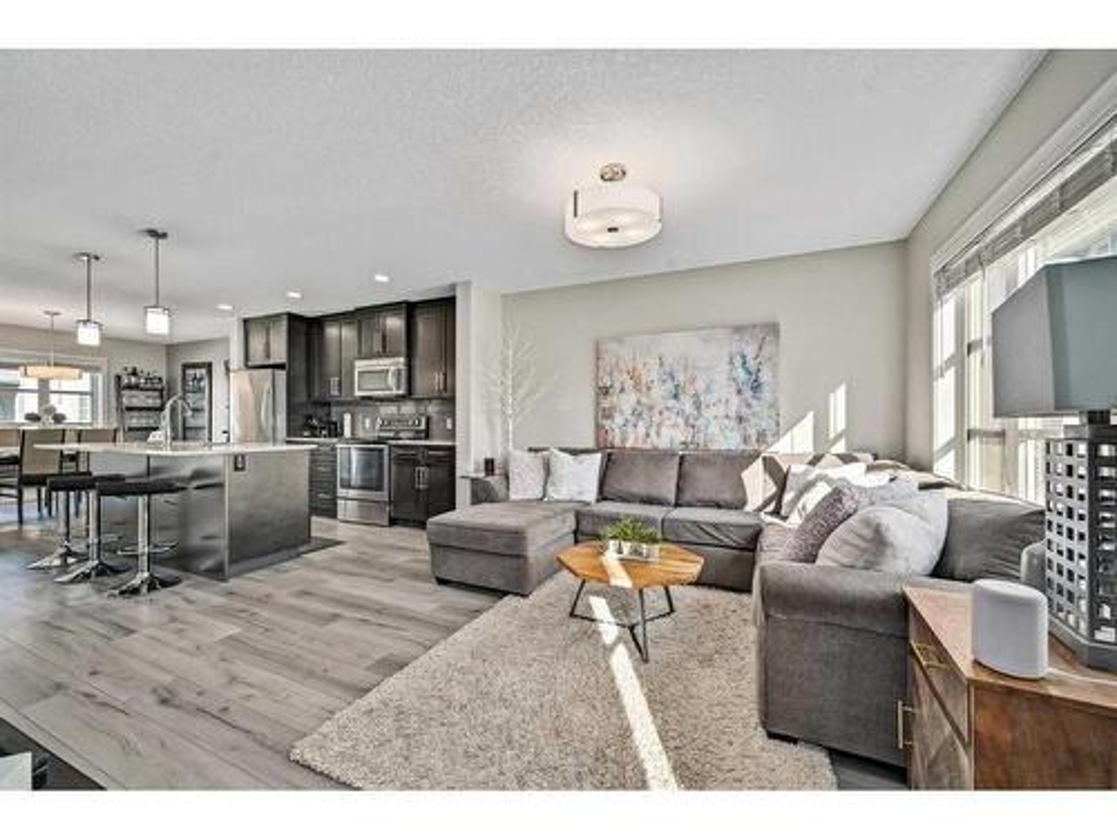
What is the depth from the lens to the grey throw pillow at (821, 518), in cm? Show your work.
Edges: (856, 485), (790, 560)
Real span across the line of sight ≈ 39.0 cm
Span in the image = √((856 - 790)² + (560 - 485)²) = 100 px
Focal length ≈ 480 px
Depth = focal length × real span / span in the image = 480 × 39.0 / 100 = 187.2 cm
